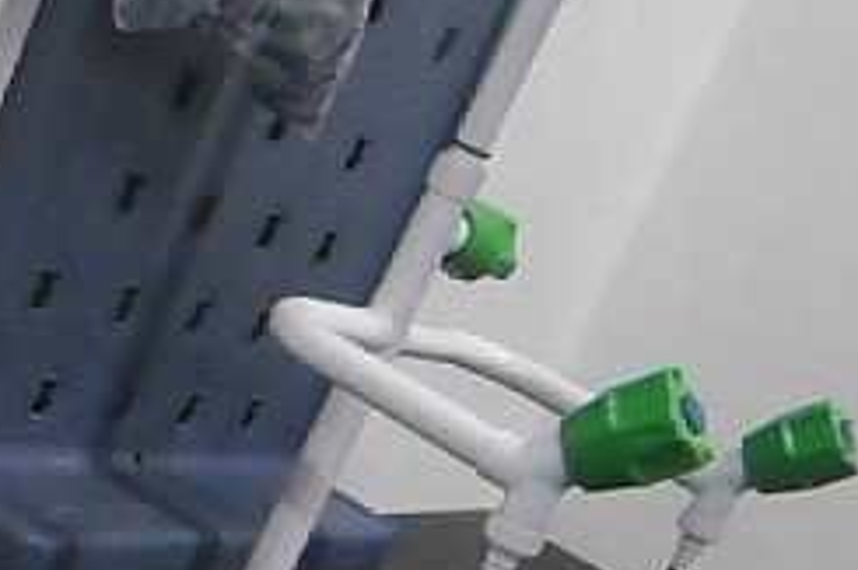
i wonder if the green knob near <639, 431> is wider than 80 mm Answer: no
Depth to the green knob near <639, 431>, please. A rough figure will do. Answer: approximately 65 cm
